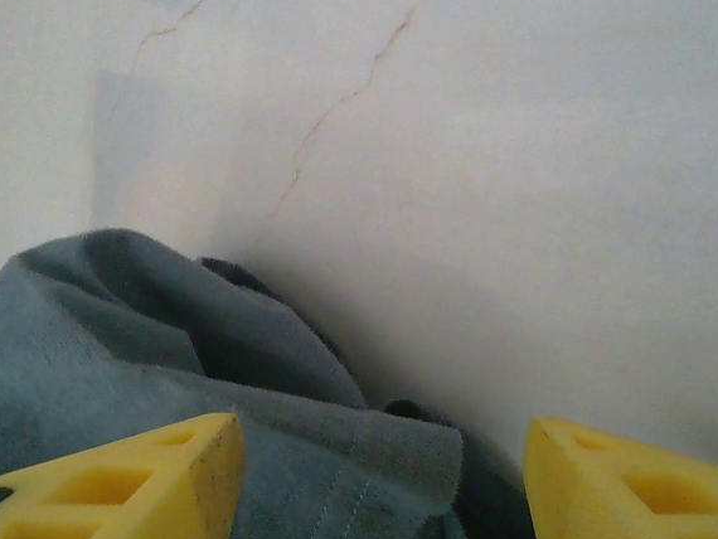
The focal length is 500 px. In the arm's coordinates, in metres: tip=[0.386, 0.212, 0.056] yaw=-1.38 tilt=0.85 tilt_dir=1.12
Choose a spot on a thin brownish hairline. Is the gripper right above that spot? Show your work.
Thin brownish hairline: pixel (381, 56)
Where the gripper would land: (428, 421)
Error right in the picture ≈ -0.038 m
Error up in the picture ≈ 0.096 m
Picture right, in the arm's axes = (cos(yaw), sin(yaw)) = (cos(-1.38), sin(-1.38)) = (0.190, -0.982)
Picture up, in the arm's axes = (-sin(yaw), cos(yaw)) = (0.982, 0.190)
Move = error right × picture right + error up × picture up = -0.038 × (0.190, -0.982) + 0.096 × (0.982, 0.190) = (0.087, 0.056) m
New position = tip + move = (0.386, 0.212) + (0.087, 0.056) = (0.473, 0.268) m
Distance to move = √(0.087² + 0.056²) = 0.103 m
Lined up (within 0.02 m)? 0.103 ≥ 0.02, so no
